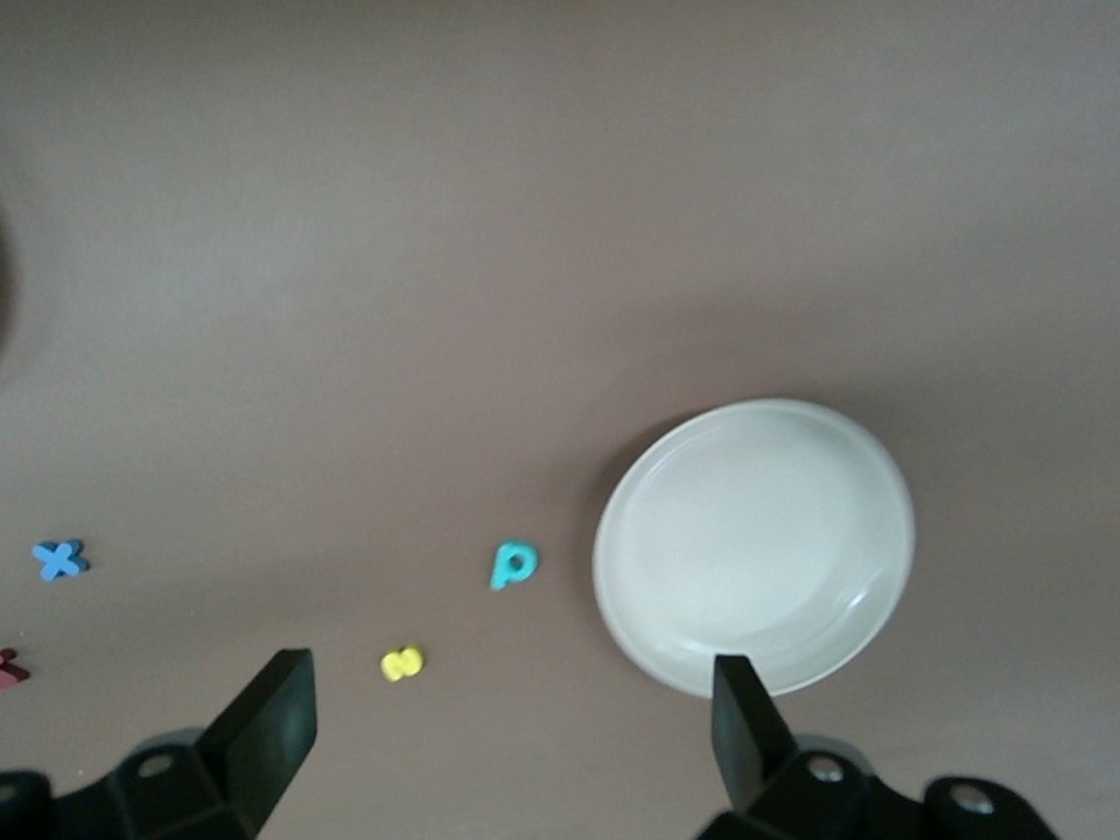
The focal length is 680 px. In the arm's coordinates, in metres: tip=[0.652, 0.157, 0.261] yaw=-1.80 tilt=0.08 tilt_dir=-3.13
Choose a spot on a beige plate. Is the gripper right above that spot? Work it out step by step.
Beige plate: pixel (755, 545)
Going straight down, the gripper lands at: (534, 438)
Error right in the image ≈ 0.141 m
Error up in the image ≈ -0.073 m
Image right, in the arm's axes = (cos(yaw), sin(yaw)) = (cos(-1.80), sin(-1.80)) = (-0.227, -0.974)
Image up, in the arm's axes = (-sin(yaw), cos(yaw)) = (0.974, -0.227)
Move = error right * image right + error up * image up = 0.141 * (-0.227, -0.974) + (-0.073) * (0.974, -0.227) = (-0.103, -0.121) m
New position = tip + move = (0.652, 0.157) + (-0.103, -0.121) = (0.549, 0.036) m
Length of the move = sqrt((-0.103)^2 + (-0.121)^2) = 0.159 m
Lined up (within 0.02 m)? 0.159 >= 0.02, so no
